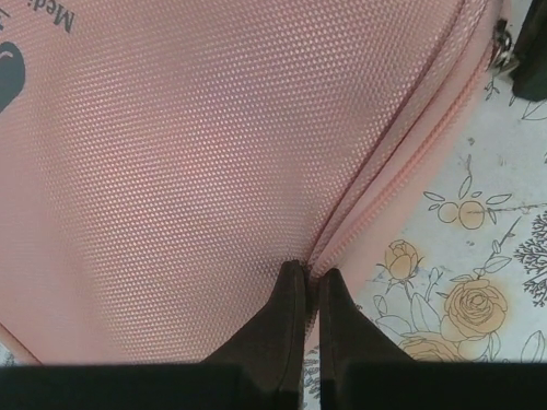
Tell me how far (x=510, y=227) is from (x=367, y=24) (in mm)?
120

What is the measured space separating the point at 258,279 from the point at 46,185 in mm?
83

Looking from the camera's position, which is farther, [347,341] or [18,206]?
[18,206]

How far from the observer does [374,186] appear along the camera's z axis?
0.129 metres

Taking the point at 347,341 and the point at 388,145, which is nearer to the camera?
the point at 347,341

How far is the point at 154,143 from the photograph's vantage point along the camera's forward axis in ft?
0.490

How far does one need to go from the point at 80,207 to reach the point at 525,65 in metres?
0.143

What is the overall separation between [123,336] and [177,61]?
9.5 centimetres

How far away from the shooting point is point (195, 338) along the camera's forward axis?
6.26 inches

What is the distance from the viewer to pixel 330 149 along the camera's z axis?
0.128 meters

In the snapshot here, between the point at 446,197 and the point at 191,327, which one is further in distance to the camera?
the point at 446,197

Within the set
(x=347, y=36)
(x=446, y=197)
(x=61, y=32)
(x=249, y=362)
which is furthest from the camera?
(x=446, y=197)

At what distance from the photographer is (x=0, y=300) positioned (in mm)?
203

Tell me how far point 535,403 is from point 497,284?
7.34 inches

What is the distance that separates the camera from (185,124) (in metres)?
0.144

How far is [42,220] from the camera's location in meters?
0.176

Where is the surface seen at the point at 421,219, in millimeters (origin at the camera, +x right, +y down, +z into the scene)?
(68, 6, 209)

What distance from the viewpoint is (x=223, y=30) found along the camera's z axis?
133mm

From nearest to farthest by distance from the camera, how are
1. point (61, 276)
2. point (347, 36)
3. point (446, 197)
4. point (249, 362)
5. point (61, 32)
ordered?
point (249, 362) → point (347, 36) → point (61, 32) → point (61, 276) → point (446, 197)

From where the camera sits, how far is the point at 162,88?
0.476 ft

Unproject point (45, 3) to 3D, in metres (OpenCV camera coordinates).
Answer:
(-0.072, -0.064, 0.158)

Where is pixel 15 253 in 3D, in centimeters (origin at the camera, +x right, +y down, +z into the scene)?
(-9.7, 1.8, 18.8)

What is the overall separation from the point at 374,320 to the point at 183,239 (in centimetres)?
11.8
